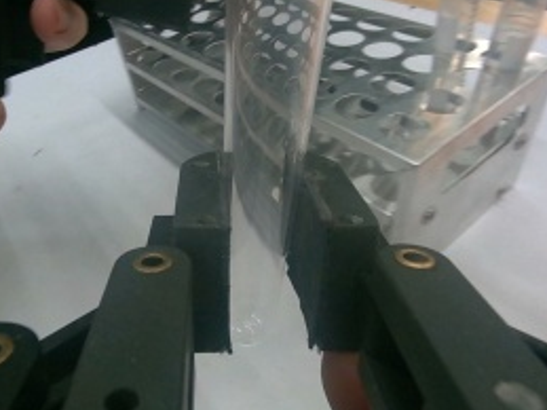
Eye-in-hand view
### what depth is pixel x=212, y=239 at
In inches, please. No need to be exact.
3 inches.

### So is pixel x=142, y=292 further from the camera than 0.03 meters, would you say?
Yep.

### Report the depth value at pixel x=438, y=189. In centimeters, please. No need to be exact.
19 centimeters.

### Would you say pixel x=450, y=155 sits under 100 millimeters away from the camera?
Nope.

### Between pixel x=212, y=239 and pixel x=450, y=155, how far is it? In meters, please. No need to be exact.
0.13 meters.

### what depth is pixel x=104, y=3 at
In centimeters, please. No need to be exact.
16 centimeters.

